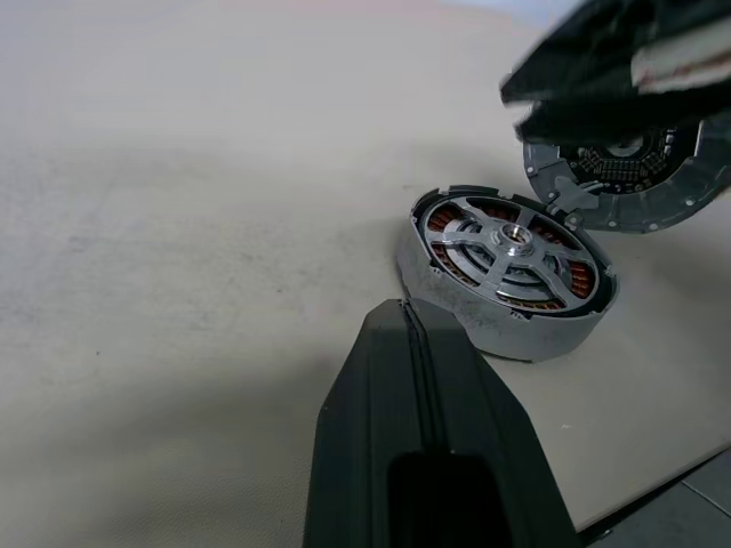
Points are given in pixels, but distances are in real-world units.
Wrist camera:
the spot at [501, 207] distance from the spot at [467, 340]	0.15m.
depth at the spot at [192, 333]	0.15m.
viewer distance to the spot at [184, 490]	0.12m.
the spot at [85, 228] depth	0.18m.
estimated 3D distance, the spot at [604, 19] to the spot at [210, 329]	0.15m.
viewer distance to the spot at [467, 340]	0.08m.
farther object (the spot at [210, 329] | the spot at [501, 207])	The spot at [501, 207].
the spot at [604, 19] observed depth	0.11m.
